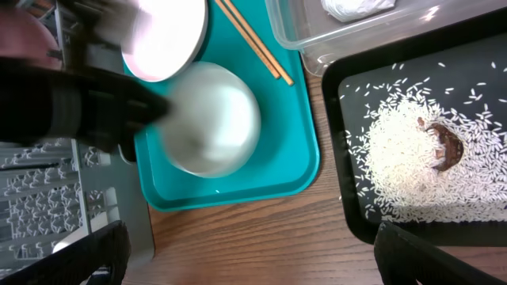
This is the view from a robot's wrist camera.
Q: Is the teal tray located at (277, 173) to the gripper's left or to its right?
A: Right.
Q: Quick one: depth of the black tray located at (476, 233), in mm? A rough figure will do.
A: About 233 mm.
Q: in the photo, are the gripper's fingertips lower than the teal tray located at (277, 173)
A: Yes.
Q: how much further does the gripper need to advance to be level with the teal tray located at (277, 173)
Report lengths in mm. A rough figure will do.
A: About 215 mm.
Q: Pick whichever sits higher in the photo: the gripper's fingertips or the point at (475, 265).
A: The gripper's fingertips.
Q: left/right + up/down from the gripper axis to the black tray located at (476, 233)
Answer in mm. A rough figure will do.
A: Right 205 mm; down 103 mm.
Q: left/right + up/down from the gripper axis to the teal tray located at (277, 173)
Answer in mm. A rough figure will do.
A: Right 33 mm; down 105 mm.
